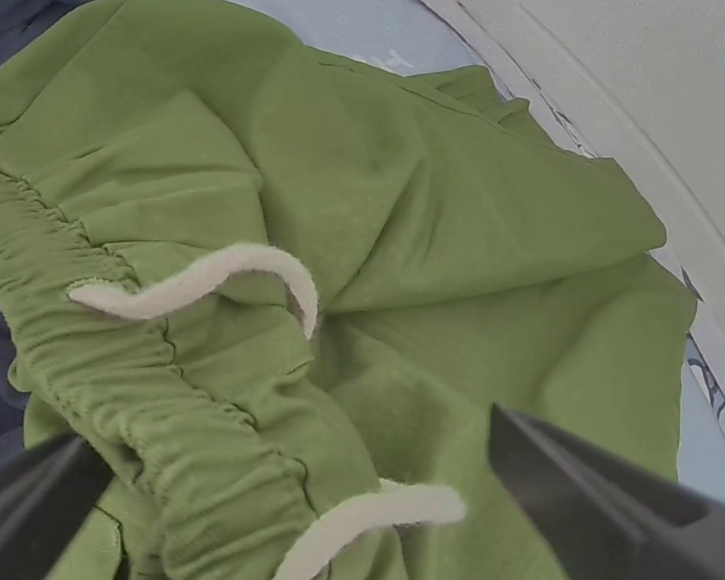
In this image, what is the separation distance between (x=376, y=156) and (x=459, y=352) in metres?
0.093

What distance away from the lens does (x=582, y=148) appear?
35.7 cm

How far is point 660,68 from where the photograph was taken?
27.5cm

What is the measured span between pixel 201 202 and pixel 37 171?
0.066m

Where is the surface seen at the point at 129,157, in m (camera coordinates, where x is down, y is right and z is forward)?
(-0.043, -0.079, 0.126)

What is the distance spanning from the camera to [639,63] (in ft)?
0.947

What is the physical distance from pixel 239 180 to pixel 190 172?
17 millimetres

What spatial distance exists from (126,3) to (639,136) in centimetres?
38.0

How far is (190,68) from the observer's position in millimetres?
155

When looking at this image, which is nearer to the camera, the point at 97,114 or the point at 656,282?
the point at 97,114

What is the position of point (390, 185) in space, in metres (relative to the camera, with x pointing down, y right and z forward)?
(-0.038, 0.011, 0.156)

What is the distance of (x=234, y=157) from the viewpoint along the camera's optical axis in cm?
13.9

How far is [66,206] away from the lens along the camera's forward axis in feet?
0.368

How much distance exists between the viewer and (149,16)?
0.147 metres

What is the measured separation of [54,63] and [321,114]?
0.414 ft

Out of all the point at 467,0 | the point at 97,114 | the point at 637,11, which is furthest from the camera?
the point at 467,0

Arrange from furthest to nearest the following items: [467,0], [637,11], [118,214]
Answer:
1. [467,0]
2. [637,11]
3. [118,214]

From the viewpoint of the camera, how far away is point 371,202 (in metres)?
0.151

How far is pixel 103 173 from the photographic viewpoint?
4.81 inches

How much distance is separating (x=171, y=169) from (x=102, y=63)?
7.7 centimetres

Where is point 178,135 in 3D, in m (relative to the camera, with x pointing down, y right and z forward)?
(-0.054, -0.066, 0.137)

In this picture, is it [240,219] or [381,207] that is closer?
[240,219]

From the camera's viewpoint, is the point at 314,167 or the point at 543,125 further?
the point at 543,125
